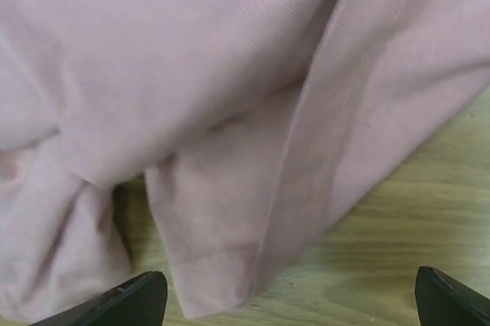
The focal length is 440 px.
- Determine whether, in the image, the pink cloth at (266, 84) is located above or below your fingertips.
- Above
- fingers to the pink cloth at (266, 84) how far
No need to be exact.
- Roughly 3 inches
